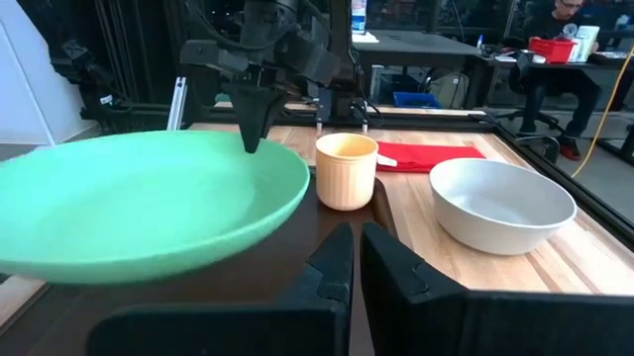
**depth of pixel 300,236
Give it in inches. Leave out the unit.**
16.1

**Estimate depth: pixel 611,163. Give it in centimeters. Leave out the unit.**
295.1

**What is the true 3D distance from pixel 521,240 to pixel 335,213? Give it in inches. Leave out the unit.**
9.0

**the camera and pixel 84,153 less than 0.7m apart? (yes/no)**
yes

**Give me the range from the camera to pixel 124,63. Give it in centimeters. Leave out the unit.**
242.2

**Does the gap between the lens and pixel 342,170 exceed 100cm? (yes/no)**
no

